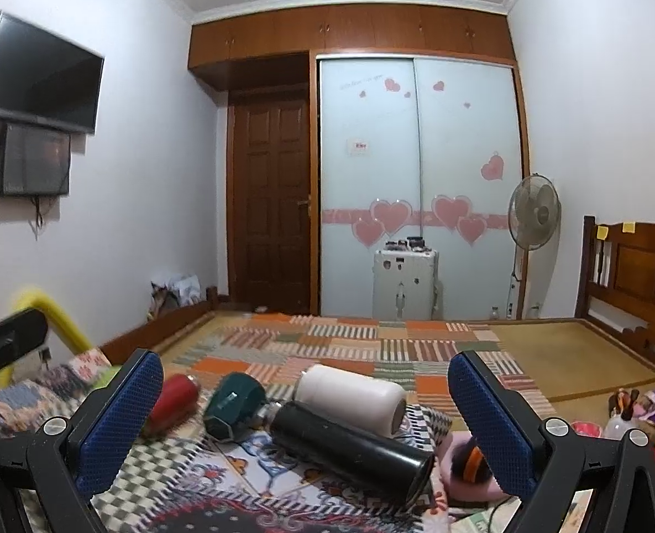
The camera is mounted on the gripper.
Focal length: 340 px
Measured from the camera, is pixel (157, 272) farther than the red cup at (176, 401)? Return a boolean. True
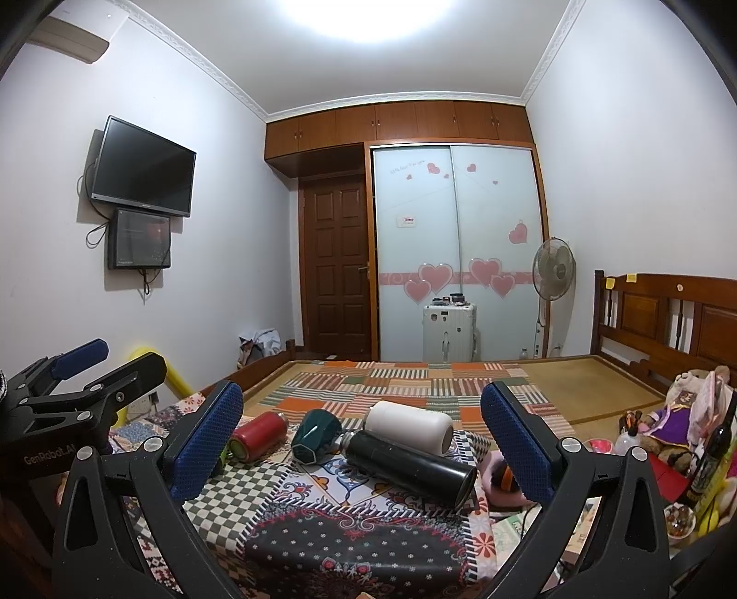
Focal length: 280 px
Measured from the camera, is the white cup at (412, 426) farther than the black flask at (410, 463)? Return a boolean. True
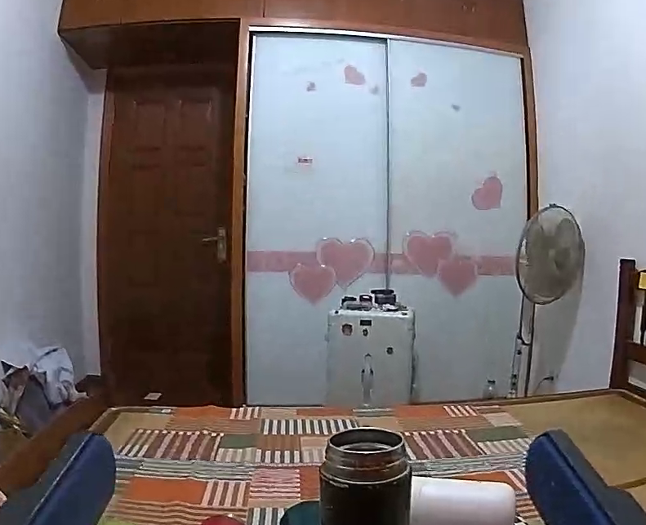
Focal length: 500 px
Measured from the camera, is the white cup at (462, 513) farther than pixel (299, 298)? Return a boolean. False
